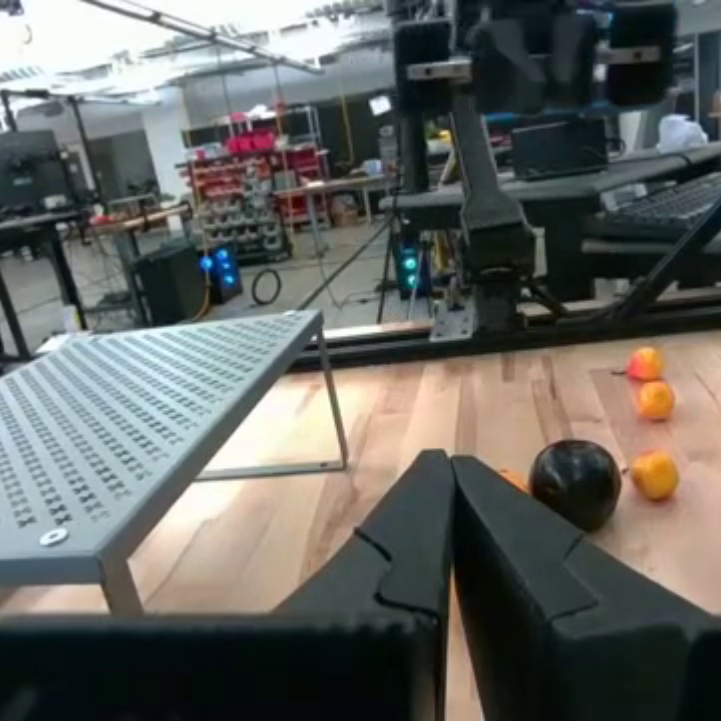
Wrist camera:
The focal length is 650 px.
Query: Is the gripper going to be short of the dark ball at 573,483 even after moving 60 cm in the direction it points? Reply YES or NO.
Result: NO
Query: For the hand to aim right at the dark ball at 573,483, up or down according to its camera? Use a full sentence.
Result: In the wrist camera frame, the gripper points at the dark ball at 573,483 by going down.
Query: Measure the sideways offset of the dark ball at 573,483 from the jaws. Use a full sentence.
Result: The TCP must translate sideways to align with the dark ball at 573,483, by 10.2 cm right.
